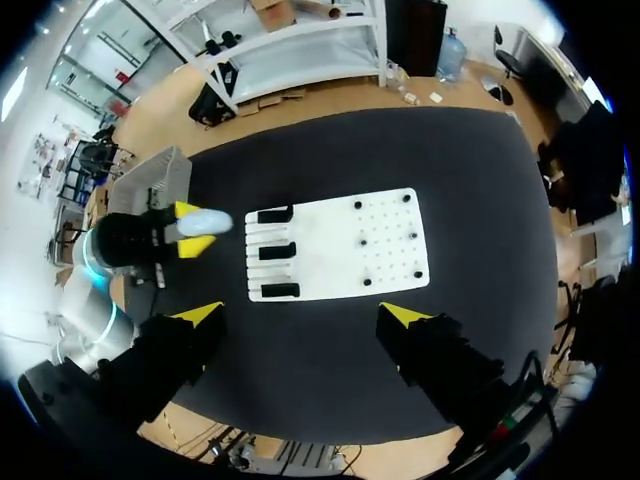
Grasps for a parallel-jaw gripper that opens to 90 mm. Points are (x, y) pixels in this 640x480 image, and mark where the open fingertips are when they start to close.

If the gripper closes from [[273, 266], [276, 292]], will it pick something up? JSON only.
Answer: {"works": false, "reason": "finger_hits_object"}

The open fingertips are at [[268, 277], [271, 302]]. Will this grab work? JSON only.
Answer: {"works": true}

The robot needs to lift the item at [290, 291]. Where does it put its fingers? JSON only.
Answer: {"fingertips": [[284, 276], [285, 302]]}

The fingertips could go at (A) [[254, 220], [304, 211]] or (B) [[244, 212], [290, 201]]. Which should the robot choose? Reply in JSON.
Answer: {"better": "A", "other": "slips"}

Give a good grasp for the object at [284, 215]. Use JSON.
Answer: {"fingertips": [[278, 206], [279, 229]]}

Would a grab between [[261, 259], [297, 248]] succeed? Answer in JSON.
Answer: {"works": false, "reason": "finger_hits_object"}

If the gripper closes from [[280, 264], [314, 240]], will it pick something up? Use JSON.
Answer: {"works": false, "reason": "slips"}

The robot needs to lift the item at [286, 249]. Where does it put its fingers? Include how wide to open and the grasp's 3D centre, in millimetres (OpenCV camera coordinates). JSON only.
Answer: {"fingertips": [[281, 240], [283, 265]], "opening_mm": 41, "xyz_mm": [-41, 33, 341]}

